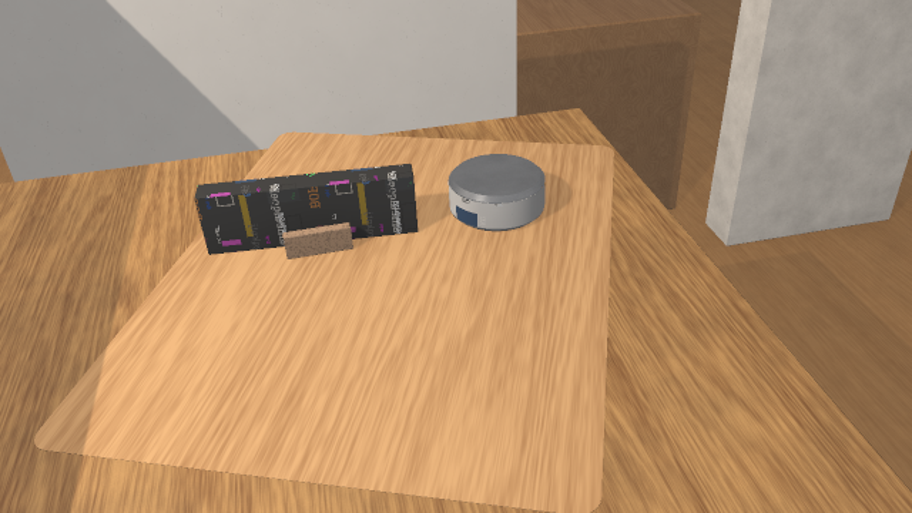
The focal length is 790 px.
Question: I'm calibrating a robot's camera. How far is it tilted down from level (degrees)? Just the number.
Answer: 34

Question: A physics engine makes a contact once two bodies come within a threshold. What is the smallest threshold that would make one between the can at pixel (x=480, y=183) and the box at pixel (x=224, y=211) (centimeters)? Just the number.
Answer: 3

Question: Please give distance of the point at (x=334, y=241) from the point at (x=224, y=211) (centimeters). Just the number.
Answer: 9

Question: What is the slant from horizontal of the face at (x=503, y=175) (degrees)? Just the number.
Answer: 0

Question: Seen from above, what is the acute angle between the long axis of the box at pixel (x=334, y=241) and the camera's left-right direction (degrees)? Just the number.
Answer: 13

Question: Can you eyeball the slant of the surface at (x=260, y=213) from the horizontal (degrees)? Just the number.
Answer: 90

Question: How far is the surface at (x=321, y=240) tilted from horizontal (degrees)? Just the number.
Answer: 89

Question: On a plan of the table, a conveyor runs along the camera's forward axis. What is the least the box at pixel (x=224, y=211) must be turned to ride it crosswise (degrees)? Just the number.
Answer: 8

